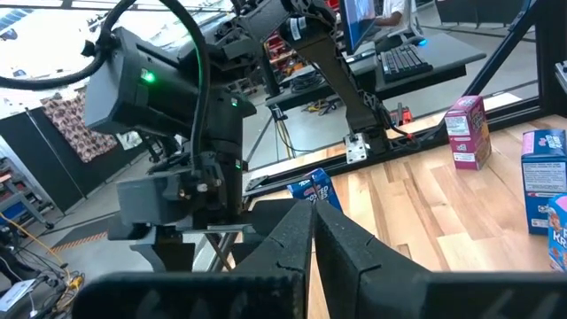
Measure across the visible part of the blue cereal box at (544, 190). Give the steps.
Actual size ≈ 13.7 cm
Edge pixels: (544, 129), (544, 234)
Size in the image = 234 - 129 = 105 px
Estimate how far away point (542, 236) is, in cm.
38.0
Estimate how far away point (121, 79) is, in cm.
19.6
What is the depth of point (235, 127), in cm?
26.8
